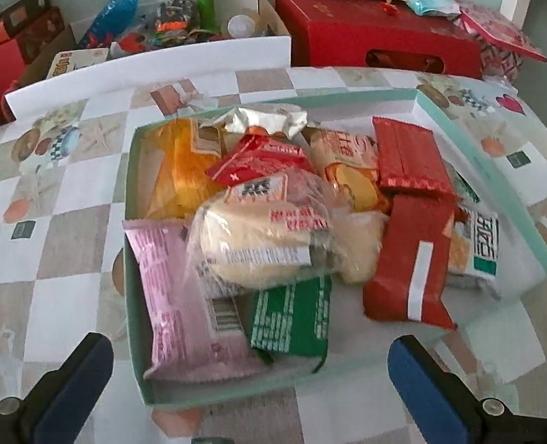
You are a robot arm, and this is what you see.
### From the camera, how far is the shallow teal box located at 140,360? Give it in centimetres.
15.4 centimeters

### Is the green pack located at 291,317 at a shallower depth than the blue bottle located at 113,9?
yes

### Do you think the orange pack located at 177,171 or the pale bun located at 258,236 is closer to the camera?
the pale bun

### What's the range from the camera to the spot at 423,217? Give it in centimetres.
18.4 centimeters

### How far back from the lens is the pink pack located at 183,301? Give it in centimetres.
16.3 centimeters

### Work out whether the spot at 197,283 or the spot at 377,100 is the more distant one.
the spot at 377,100

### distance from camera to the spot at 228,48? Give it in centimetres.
37.5 centimeters

